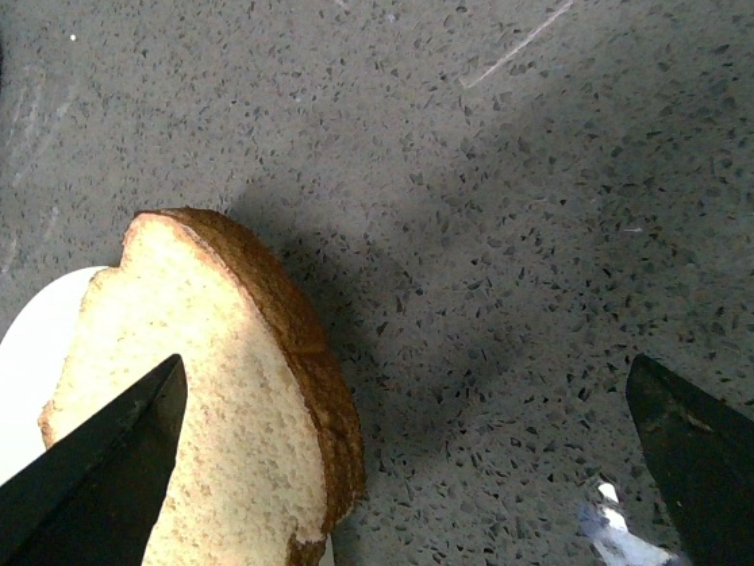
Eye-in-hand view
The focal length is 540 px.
Query: The gripper should point straight at the bread seen at x=268, y=472. How far must it move in each in-plane direction (inches)?
Result: 1.0 in to the left, then 1.3 in down.
